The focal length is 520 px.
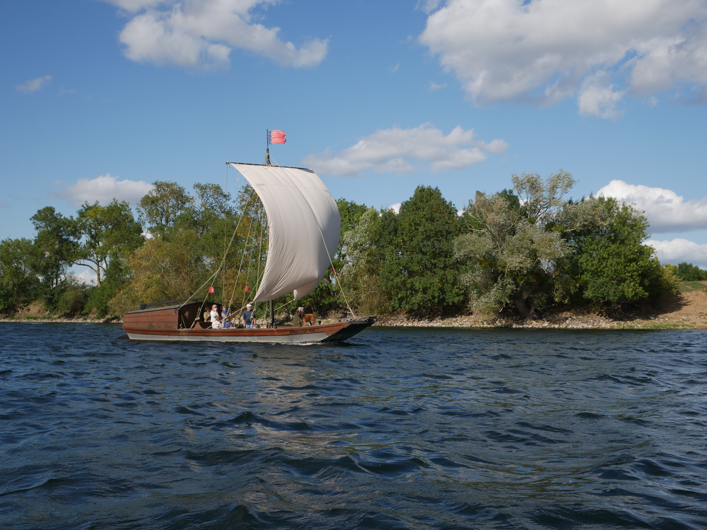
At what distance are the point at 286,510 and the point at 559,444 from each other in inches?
181

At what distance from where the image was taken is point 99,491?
249 inches

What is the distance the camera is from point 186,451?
7912 mm

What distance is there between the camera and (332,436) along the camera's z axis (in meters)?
8.80

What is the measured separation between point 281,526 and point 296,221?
22.7 meters

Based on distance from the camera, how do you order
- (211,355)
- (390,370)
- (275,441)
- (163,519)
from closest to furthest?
(163,519) < (275,441) < (390,370) < (211,355)

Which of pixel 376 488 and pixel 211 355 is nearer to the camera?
pixel 376 488

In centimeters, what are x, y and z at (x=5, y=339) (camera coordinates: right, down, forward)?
(-2235, 482, 3415)

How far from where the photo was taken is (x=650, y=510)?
18.1 ft

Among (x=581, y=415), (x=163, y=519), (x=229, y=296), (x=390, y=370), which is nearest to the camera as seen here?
(x=163, y=519)

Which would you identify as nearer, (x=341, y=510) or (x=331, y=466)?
(x=341, y=510)

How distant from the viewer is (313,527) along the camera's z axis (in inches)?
207

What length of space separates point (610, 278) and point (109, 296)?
2379 inches

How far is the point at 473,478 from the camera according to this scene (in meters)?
6.61

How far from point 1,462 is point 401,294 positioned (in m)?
42.1

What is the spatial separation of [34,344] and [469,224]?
112ft

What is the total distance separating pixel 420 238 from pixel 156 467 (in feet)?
140

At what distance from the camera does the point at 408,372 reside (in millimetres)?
16854

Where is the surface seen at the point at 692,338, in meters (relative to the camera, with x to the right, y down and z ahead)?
(19.25, 4.20, 29.26)

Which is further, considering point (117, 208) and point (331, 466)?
point (117, 208)

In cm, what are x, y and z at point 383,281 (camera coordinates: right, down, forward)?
(283, 159, 4935)

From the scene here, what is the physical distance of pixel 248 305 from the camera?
27.1 meters

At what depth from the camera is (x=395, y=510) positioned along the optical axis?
5663mm
